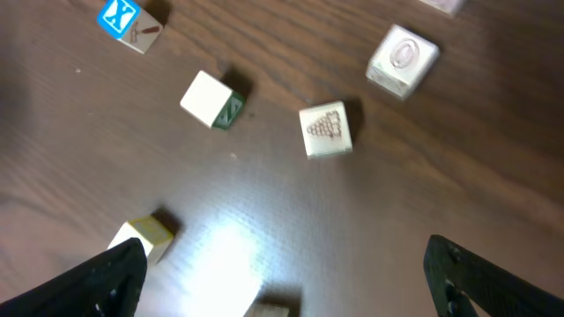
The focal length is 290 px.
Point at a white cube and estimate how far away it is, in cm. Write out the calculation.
Location: (323, 121)
Endpoints: (320, 105), (330, 153)
Apparent span = sqrt((330 - 320)^2 + (153 - 105)^2) = 49 px
Actual span ≈ 3.2 cm
Depth = focal length * actual span / apparent span = 290 * 3.2 / 49 = 18.9 cm
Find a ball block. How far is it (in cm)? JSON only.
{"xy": [129, 25], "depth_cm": 22.0}
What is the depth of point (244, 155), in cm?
22.8
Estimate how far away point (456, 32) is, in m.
0.20
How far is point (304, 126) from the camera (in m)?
0.19
